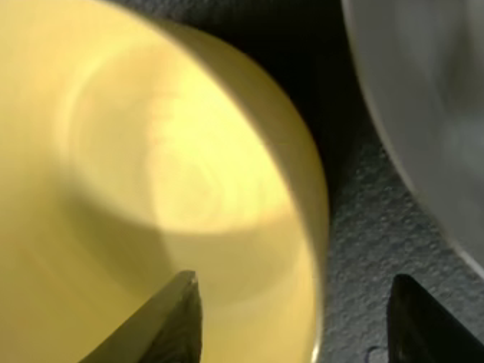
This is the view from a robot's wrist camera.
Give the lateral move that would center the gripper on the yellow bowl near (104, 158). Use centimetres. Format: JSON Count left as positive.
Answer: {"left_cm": 6.0}
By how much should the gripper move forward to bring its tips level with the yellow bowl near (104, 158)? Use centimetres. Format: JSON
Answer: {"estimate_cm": 6.3}
